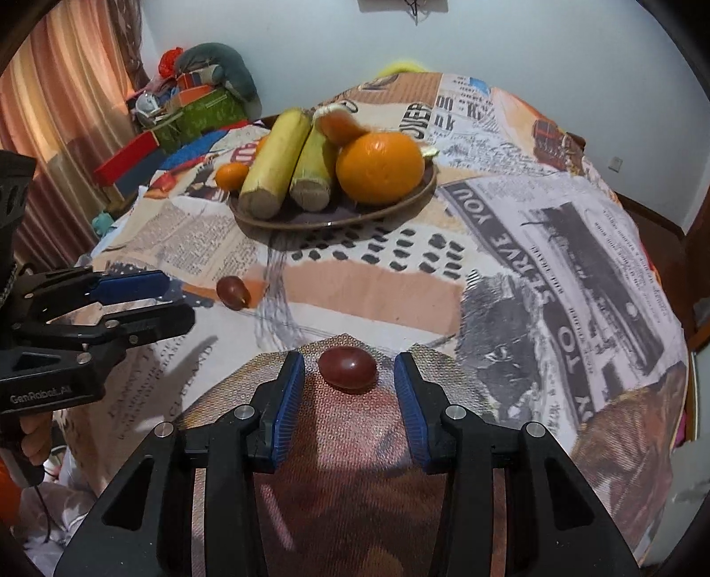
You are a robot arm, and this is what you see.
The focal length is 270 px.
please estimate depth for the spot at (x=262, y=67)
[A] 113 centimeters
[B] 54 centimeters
[A]
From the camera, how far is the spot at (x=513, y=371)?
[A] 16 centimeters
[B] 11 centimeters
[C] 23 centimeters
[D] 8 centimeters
[B]
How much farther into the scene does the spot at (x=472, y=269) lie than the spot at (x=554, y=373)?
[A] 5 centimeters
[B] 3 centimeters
[A]
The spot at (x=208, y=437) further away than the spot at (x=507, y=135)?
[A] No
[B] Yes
[A]
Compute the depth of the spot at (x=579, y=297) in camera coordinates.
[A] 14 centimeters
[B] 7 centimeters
[A]
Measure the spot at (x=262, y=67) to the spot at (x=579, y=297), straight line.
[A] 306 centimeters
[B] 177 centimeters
[B]
